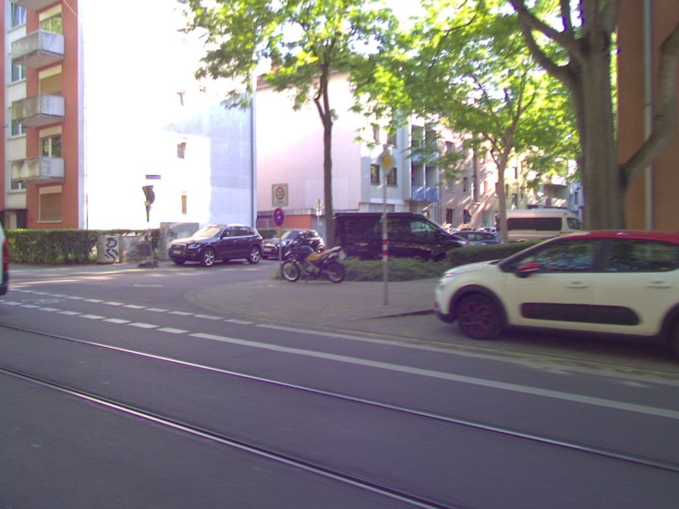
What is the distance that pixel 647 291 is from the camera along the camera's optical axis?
7.63 metres

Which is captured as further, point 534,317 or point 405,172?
point 405,172

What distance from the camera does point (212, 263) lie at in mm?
23307

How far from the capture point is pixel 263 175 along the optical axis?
1730 inches

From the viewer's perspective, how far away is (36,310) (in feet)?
35.1

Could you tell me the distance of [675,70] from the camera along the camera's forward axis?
1146cm

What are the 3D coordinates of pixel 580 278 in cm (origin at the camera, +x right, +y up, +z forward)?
(291, -27, 799)

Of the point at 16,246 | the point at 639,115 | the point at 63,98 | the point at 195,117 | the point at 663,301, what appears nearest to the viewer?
the point at 663,301

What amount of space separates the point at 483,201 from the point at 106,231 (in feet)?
136

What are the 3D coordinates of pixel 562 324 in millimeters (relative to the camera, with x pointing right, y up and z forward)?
(2746, -835, 8177)

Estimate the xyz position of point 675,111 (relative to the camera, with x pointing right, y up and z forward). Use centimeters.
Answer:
(581, 247, 1150)

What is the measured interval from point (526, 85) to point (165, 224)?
56.1ft

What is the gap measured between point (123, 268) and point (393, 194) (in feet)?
81.7

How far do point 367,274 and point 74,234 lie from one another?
1188cm

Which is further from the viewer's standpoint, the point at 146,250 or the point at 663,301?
the point at 146,250

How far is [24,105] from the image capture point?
82.4 ft

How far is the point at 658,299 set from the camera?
298 inches

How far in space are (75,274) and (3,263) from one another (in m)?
10.5

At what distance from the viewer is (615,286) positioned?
778 centimetres

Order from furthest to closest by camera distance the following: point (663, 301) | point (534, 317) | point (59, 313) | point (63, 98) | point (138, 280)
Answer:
1. point (63, 98)
2. point (138, 280)
3. point (59, 313)
4. point (534, 317)
5. point (663, 301)

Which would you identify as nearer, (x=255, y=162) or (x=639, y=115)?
(x=639, y=115)

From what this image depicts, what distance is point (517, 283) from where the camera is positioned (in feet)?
27.6

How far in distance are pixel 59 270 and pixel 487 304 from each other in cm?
1736
